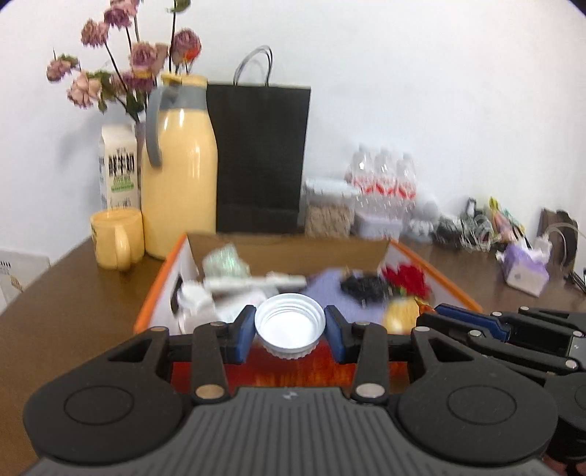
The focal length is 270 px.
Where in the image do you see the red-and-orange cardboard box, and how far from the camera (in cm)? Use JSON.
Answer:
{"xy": [158, 289], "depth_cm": 22.6}

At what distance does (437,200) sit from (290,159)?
42.9cm

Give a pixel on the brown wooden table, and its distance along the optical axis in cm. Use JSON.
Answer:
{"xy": [73, 293], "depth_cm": 29.7}

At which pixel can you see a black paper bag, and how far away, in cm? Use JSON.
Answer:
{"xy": [260, 157], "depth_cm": 54.2}

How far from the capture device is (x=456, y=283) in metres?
0.47

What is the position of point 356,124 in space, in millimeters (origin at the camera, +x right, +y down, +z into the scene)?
(165, -306, 637)

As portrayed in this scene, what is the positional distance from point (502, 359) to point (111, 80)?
28.62 inches

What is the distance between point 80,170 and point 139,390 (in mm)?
814

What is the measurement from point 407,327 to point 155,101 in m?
0.43

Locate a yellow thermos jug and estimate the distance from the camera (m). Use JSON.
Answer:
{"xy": [180, 176], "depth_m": 0.400}

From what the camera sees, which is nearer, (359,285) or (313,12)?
(359,285)

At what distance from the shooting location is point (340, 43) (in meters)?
0.55

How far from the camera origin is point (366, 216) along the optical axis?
2.026 feet

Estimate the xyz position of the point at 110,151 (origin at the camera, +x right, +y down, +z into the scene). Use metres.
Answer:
(-0.350, -0.182, 0.424)

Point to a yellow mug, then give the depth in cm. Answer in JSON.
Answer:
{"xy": [117, 238], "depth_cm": 34.3}

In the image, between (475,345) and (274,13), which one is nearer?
(475,345)

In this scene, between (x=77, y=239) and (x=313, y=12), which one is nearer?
(x=313, y=12)

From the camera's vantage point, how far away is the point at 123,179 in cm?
46.5

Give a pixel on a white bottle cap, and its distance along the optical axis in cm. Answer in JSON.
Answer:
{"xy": [289, 331], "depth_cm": 13.2}

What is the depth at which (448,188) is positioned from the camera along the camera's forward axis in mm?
721

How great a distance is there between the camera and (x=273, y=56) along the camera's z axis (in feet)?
1.82

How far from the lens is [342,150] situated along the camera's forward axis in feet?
2.16

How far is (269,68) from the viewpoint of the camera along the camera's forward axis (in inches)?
21.25
